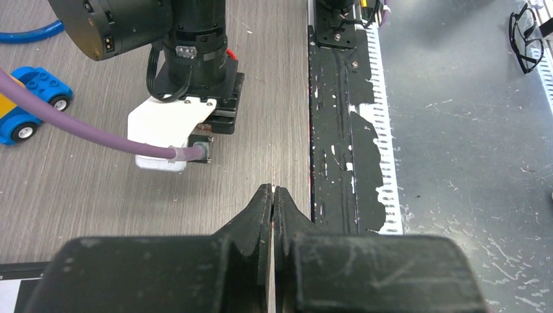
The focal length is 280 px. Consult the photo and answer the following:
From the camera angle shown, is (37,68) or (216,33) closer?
(216,33)

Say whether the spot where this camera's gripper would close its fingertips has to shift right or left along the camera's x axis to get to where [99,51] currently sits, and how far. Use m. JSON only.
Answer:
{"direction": "left", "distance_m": 0.109}

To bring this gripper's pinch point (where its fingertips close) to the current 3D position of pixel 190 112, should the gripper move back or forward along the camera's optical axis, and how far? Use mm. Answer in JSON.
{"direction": "forward", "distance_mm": 95}

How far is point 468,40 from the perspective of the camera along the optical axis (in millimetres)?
535

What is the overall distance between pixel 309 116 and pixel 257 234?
355 mm

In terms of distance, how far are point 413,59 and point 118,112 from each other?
48.2 cm

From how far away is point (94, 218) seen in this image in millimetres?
326

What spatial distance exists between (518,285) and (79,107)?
646 mm

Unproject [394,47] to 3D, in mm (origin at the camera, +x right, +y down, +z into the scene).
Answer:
(210, -195, 496)

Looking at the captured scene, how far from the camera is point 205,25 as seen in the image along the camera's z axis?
0.224 m

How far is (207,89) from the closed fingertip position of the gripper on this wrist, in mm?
156

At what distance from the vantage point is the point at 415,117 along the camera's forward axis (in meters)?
0.454

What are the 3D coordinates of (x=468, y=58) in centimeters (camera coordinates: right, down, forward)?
(35.8, -18.5, 52.0)

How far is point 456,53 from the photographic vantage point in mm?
518

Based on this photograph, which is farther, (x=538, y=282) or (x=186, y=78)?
(x=538, y=282)

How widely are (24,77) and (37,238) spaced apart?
0.191m

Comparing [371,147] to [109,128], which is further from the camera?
[371,147]

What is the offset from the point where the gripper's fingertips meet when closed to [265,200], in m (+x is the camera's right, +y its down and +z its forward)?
(-0.001, 0.000, -0.031)

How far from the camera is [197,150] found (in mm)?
236

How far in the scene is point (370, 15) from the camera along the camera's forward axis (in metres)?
0.509

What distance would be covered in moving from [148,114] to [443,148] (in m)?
0.429

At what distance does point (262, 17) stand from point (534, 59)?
1.644 feet

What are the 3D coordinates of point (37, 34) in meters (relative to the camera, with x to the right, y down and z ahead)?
(-0.322, -0.165, 0.376)

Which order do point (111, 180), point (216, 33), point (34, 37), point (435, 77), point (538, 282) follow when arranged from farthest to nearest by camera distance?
point (435, 77), point (538, 282), point (34, 37), point (111, 180), point (216, 33)

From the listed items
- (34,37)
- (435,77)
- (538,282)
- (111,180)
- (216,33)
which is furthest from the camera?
(435,77)

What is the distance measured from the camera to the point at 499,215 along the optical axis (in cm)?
42.4

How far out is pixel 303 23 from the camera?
47.7cm
